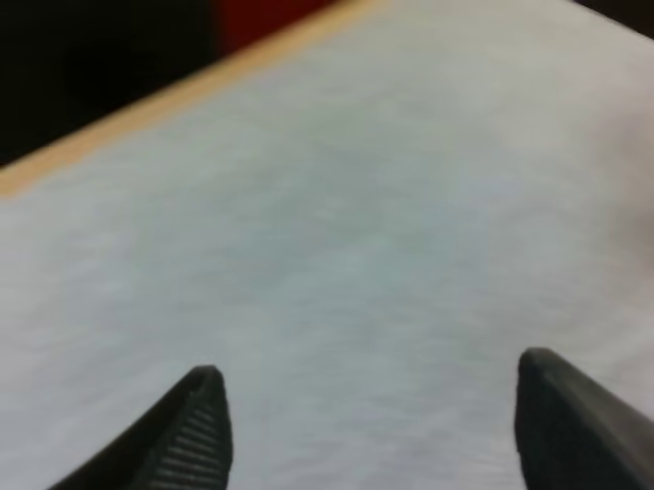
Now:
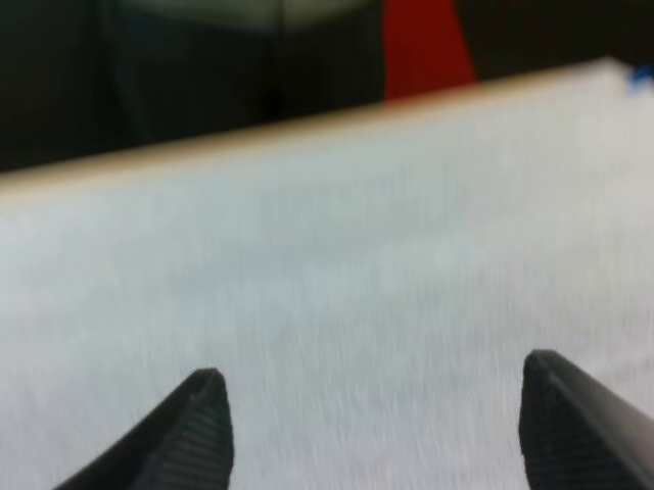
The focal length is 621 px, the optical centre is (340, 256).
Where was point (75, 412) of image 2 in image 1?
out of view
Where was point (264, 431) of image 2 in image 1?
out of view
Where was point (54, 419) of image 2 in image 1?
out of view
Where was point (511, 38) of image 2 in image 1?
out of view
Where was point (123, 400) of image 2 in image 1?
out of view
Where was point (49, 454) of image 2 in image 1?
out of view
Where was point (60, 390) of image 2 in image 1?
out of view
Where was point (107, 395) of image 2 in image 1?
out of view
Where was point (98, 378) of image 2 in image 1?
out of view
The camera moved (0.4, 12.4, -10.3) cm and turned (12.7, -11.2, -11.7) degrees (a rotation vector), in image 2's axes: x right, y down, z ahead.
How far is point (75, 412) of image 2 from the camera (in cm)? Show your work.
Same point in image 1: out of view, so can't triangulate
Depth by eye ~ 36.2 cm
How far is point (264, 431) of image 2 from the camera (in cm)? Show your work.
Same point in image 1: out of view, so can't triangulate
Depth by eye ~ 33.8 cm
